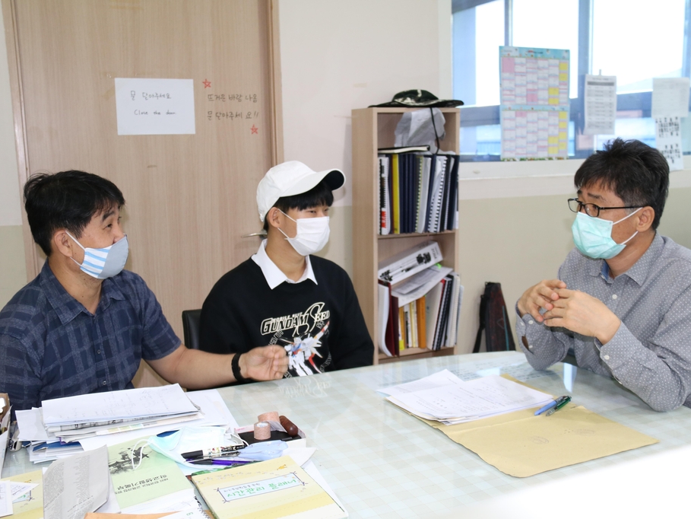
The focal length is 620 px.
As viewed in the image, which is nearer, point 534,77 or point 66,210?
point 66,210

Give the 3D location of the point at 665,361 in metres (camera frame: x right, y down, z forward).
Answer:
(0.75, 0.24, 1.44)

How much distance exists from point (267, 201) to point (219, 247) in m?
0.96

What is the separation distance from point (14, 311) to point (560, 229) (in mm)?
2980

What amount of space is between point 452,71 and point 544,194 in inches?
34.6

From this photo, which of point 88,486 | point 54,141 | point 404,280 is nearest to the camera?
point 88,486

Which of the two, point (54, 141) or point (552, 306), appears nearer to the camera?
point (552, 306)

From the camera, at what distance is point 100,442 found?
1197 mm

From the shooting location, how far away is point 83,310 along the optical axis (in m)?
1.59

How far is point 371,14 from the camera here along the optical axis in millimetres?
3094

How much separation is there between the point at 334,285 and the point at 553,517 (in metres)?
1.75

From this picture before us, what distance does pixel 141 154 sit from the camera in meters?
2.75

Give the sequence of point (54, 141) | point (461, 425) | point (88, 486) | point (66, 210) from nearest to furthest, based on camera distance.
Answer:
point (88, 486), point (461, 425), point (66, 210), point (54, 141)

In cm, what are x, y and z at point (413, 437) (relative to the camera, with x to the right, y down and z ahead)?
(14, 36, 126)

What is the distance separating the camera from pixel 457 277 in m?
3.03

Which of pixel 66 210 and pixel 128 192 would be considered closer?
pixel 66 210

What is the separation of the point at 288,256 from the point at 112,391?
0.73m

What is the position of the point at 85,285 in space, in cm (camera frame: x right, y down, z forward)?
(-69, 7, 165)

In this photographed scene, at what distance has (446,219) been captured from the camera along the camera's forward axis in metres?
3.01

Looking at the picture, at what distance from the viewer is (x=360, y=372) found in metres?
1.69

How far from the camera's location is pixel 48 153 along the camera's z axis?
103 inches

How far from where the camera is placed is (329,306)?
2.01 meters

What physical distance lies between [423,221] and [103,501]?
7.21ft
